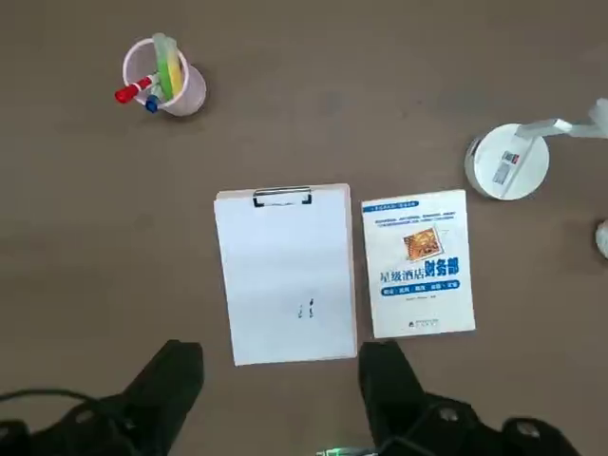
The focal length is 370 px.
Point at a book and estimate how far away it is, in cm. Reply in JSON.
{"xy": [417, 263], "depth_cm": 61.3}
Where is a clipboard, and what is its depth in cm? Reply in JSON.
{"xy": [283, 273], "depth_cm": 62.8}
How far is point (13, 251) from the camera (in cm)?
63.6
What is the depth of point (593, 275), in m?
0.63
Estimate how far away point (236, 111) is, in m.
0.59
